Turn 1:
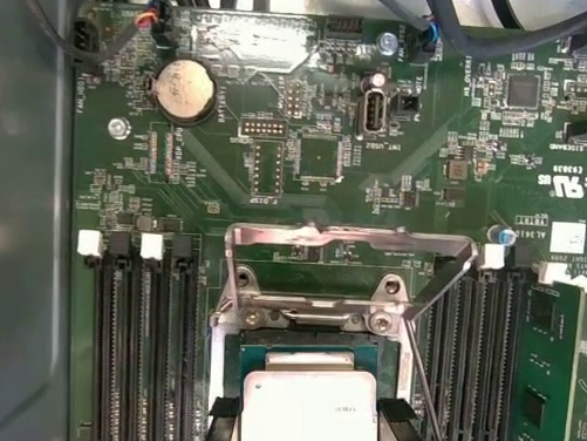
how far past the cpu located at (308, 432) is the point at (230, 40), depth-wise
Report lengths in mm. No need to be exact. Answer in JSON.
{"result_mm": 30}
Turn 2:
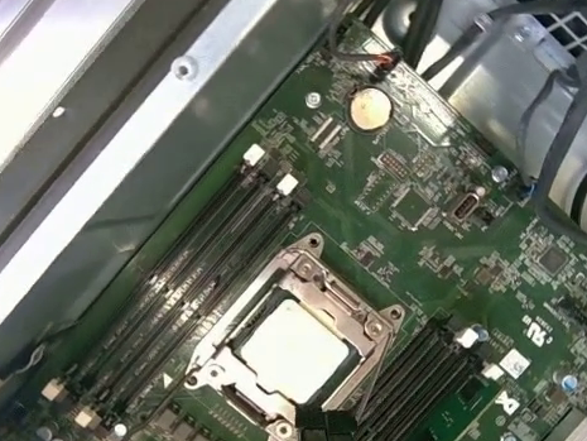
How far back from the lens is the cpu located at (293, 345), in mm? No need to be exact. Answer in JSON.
{"result_mm": 248}
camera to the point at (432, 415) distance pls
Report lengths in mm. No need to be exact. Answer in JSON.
{"result_mm": 261}
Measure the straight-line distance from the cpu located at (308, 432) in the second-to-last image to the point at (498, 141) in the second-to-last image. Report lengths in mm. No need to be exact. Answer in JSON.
{"result_mm": 124}
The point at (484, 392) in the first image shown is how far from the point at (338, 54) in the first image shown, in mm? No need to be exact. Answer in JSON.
{"result_mm": 138}
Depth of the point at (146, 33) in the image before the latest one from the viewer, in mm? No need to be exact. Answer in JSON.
{"result_mm": 167}
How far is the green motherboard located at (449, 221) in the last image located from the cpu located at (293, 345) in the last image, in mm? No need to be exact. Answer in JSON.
{"result_mm": 101}
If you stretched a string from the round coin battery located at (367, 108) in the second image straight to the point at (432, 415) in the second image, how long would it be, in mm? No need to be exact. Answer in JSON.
{"result_mm": 164}
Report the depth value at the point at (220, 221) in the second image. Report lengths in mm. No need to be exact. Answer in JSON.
{"result_mm": 250}
